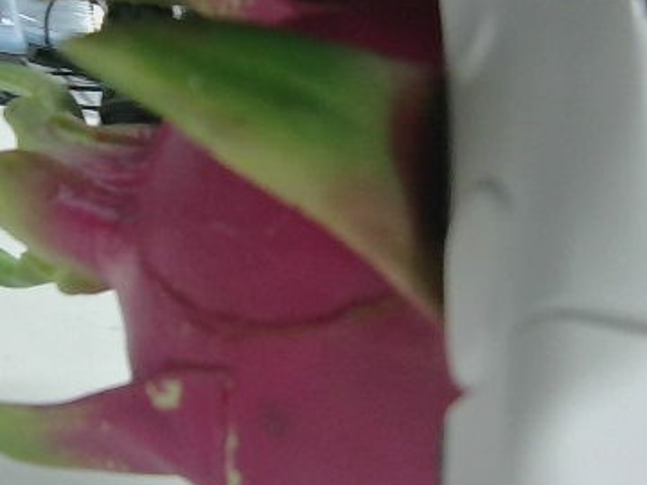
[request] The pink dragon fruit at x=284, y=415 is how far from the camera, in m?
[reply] 0.105 m
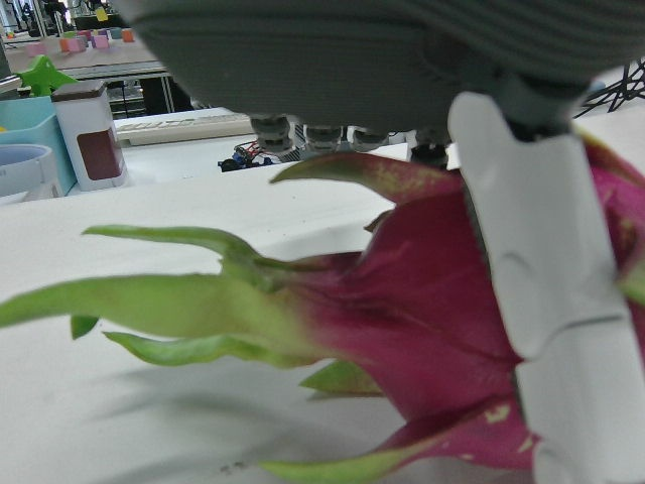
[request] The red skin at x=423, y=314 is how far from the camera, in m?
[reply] 0.113 m
